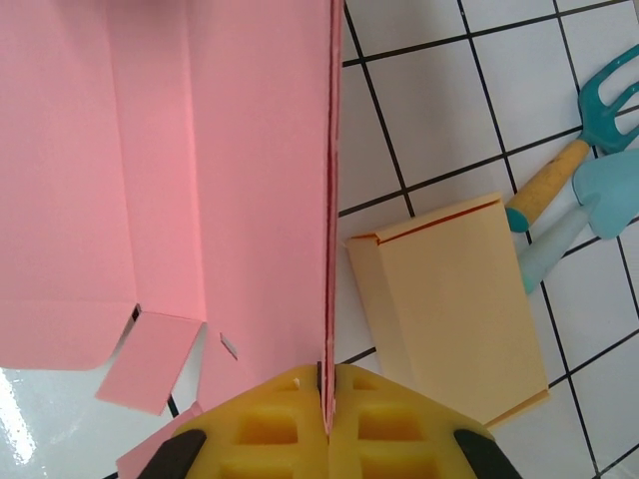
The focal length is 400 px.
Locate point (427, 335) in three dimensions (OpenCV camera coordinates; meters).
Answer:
(0.069, 0.058, 0.249)

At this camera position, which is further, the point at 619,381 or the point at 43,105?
the point at 619,381

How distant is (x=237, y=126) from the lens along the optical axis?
0.137 metres

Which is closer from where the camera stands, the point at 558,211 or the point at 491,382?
the point at 491,382

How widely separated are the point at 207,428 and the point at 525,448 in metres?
0.353

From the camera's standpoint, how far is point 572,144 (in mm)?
330

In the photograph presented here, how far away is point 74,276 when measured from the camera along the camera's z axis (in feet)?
0.651

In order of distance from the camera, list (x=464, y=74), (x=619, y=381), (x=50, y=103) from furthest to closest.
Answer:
(x=619, y=381) → (x=464, y=74) → (x=50, y=103)

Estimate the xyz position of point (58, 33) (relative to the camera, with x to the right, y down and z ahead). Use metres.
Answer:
(-0.117, -0.094, 0.175)

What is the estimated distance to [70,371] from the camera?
0.731ft

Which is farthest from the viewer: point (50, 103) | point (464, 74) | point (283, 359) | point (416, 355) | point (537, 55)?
point (537, 55)

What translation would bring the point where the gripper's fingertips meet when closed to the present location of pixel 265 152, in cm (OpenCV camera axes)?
(-1.9, -6.3, 3.1)

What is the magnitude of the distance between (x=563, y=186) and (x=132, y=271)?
12.62 inches

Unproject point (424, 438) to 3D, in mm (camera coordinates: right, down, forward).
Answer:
(17, 31, 61)

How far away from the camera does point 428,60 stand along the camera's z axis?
0.301 meters

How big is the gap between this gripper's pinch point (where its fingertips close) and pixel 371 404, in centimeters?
2.5

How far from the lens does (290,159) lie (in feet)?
0.373

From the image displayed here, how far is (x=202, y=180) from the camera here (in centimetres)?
16.8

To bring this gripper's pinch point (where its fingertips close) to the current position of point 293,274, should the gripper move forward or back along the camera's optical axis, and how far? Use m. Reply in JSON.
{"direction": "forward", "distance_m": 0.023}

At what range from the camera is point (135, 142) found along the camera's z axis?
18.1cm

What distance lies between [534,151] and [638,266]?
16.1 cm

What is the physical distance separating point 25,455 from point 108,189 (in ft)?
0.516

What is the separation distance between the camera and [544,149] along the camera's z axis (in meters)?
0.336

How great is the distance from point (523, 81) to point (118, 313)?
1.150 ft

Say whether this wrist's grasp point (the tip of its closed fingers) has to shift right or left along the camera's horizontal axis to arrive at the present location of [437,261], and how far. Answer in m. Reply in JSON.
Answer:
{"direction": "right", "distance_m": 0.074}

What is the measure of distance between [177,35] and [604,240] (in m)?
0.384

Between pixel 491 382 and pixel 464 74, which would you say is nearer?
pixel 491 382
